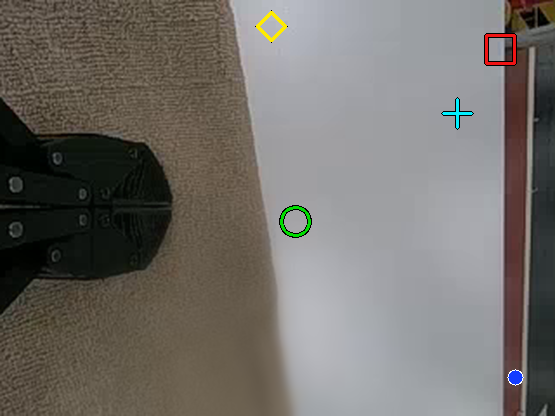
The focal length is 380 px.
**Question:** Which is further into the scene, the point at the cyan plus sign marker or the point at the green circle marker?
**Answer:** The point at the cyan plus sign marker.

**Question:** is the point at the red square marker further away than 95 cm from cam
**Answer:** No.

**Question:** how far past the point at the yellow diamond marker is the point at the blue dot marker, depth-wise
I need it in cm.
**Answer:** 249.5 cm.

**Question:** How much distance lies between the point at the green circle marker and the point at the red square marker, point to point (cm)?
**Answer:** 35.8 cm.

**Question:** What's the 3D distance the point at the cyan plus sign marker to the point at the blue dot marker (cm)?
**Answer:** 317.2 cm.

